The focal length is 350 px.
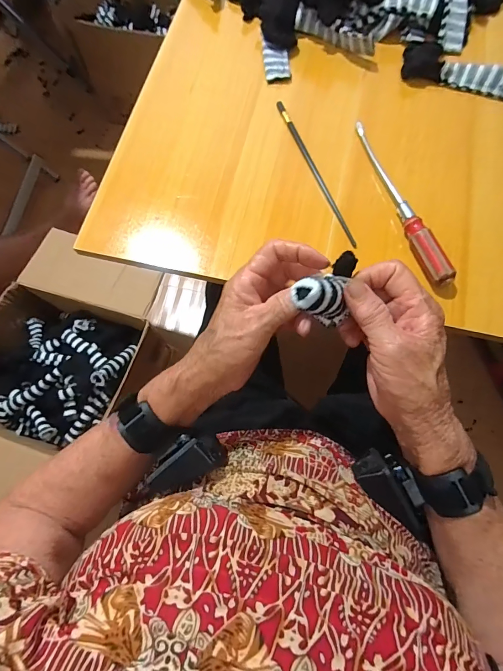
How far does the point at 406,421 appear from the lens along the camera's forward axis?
0.832ft

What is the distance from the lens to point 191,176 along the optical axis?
1.482ft

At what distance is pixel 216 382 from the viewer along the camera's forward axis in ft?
0.919

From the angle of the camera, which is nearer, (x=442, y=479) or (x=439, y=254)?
(x=442, y=479)

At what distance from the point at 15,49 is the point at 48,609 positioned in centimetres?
182.9

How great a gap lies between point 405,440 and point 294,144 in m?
0.383

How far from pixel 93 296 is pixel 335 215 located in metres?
0.492

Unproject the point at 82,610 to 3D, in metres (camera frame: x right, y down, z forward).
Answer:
(-0.094, 0.153, 0.195)

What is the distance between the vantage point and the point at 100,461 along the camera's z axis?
29.5 cm

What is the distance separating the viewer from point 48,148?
1121 millimetres

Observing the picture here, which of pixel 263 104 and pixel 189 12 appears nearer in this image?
pixel 263 104

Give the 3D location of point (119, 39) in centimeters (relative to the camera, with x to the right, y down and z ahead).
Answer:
(-35.7, -80.4, 95.3)

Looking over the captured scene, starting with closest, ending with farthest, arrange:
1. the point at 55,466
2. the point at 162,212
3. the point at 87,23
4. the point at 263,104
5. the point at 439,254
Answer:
the point at 55,466, the point at 439,254, the point at 162,212, the point at 263,104, the point at 87,23

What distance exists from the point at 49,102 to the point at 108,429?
1.426 metres

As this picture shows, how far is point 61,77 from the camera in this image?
4.137 feet

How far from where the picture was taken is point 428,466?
261 millimetres

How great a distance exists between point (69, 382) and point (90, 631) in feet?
1.690

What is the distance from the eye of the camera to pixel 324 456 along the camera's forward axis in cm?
31.5

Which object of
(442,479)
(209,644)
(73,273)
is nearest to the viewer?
(209,644)

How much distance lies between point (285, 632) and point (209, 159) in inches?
18.82

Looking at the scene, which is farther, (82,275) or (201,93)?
(82,275)

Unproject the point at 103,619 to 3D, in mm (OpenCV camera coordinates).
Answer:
(-79, 152, 188)

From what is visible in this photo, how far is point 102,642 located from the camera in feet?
0.587
